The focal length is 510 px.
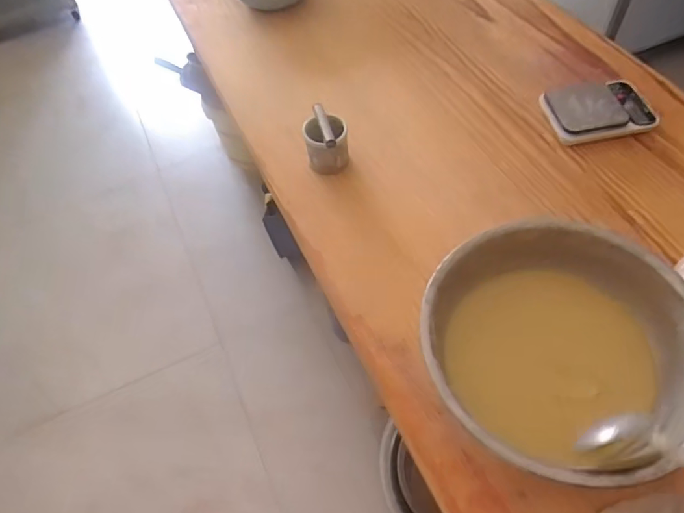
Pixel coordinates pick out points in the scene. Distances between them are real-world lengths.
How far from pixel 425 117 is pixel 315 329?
631 mm

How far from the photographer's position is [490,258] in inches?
26.28

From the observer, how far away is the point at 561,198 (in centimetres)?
83.8

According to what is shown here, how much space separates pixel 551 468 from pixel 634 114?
0.629m

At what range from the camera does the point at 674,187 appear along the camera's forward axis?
0.817m

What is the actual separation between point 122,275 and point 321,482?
968 mm

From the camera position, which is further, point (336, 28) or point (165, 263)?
point (165, 263)

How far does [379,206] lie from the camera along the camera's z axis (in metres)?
0.842

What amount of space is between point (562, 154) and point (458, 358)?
0.435 m

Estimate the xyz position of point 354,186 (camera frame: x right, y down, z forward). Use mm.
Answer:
(21, -119, 866)

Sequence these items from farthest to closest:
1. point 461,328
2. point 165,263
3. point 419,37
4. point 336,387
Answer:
point 165,263, point 336,387, point 419,37, point 461,328

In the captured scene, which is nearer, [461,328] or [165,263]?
[461,328]

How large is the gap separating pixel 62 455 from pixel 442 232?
4.011ft

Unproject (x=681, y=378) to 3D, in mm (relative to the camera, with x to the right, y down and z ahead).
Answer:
(415, 149, 620)

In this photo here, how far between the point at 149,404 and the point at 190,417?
0.142 metres

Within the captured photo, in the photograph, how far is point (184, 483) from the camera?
1.273 meters

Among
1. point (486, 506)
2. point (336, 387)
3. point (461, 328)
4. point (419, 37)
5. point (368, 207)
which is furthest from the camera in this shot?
point (336, 387)

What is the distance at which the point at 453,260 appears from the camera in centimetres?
66.1

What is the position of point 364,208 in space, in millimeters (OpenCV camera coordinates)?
(37, -80, 842)

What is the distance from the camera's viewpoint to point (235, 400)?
1.344m

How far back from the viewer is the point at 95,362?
1.577 m

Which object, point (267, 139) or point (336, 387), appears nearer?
point (267, 139)

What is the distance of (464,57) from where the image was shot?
3.350 ft
